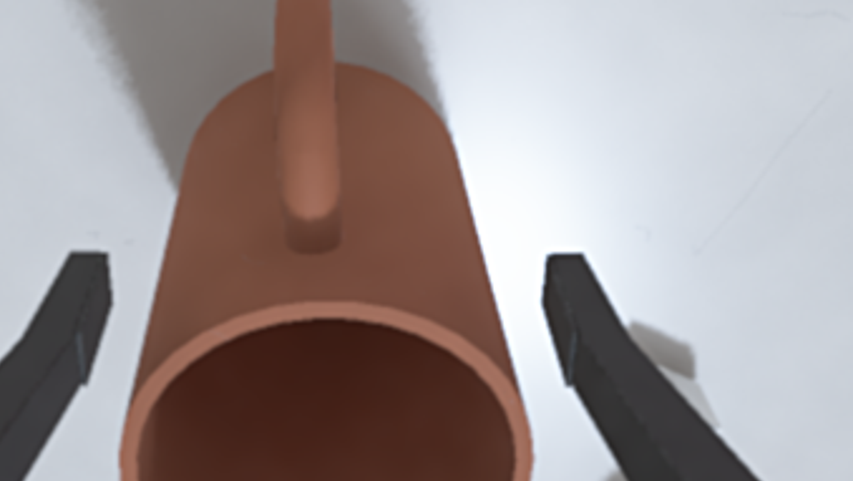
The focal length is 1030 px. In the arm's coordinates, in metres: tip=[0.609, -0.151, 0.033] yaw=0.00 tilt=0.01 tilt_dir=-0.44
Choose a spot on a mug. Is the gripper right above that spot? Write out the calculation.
Mug: pixel (323, 406)
Spot straight below the gripper: (323, 82)
Gap right in the picture ≈ 0.000 m
Gap up in the picture ≈ -0.063 m
Picture right, in the arm's axes = (cos(yaw), sin(yaw)) = (cos(0.00), sin(0.00)) = (1.000, 0.000)
Picture up, in the arm's axes = (-sin(yaw), cos(yaw)) = (0.000, 1.000)
Move = gap right × picture right + gap up × picture up = 0.000 × (1.000, 0.000) + (-0.063) × (0.000, 1.000) = (0.000, -0.063) m
New position = tip + move = (0.609, -0.151) + (0.000, -0.063) = (0.609, -0.214) m
Length of the move = √(0.000² + (-0.063)²) = 0.063 m
Lined up (within 0.02 m)? 0.063 ≥ 0.02, so no
